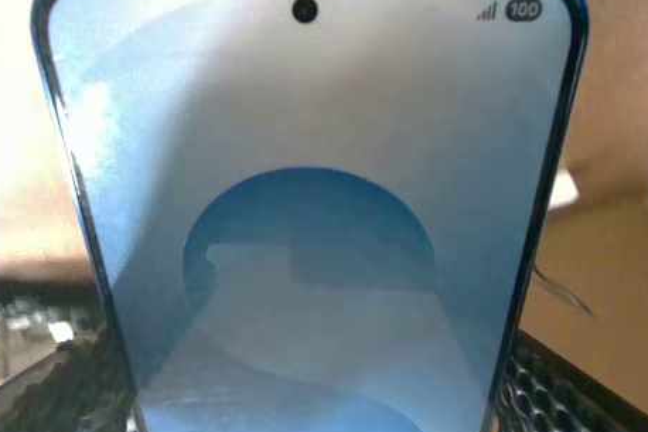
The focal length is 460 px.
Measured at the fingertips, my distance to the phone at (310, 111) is 53 millimeters.
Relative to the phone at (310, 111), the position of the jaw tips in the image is lower.
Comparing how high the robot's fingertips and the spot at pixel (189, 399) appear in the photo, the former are higher.
